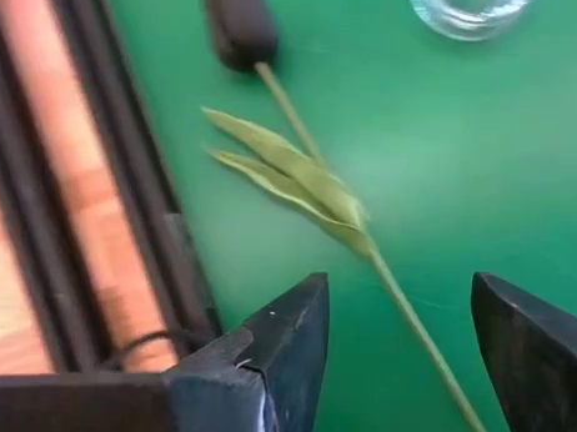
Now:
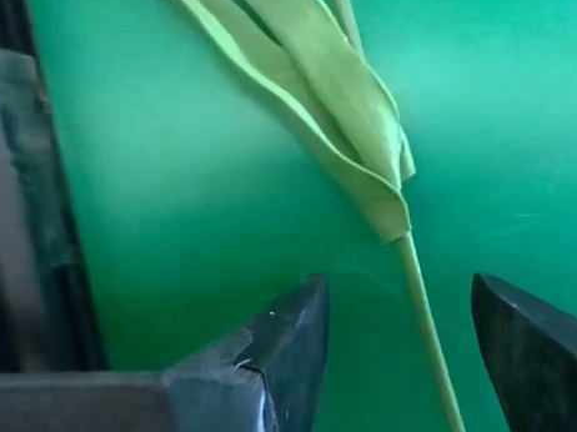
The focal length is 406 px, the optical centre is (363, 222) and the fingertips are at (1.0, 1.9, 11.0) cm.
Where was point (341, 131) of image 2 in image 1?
[327, 209]
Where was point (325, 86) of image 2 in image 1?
[314, 191]
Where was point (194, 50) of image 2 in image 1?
[251, 190]
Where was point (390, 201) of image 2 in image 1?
[357, 235]
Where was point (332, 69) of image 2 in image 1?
[316, 182]
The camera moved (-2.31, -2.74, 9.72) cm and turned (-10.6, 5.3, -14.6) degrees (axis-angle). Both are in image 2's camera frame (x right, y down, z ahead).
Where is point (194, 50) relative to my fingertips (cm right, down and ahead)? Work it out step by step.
Same point in image 1: (251, 190)
Lens distortion: small
Without the rotation = (251, 190) rotated by (10.6, -5.3, 14.6) degrees = (227, 76)
Parallax in x = 227 - 194 = 33 px
Pixels from centre = 227 - 363 = -136 px
Depth = (focal length · move right - pixels from centre · move ahead) / parallax = (406 · (-2.31) - (-136) · 9.72) / 33 = (-937.86 - (-1321.92)) / 33 = 384.06 / 33 = 11.6 cm
Right of the camera = (x - centre x) · depth / focal length = (194 - 363) · 11.6 / 406 = -4.8 cm
Down from the camera = (y - centre y) · depth / focal length = (50 - 222) · 11.6 / 406 = -4.9 cm
From the fingertips = (right, down, depth) - fingertips = (-4.8, -4.9, 11.6) - (1.0, 1.9, 11.0) = (-5.8, -6.8, 0.6) cm
Would the fingertips close on that exact spot? no
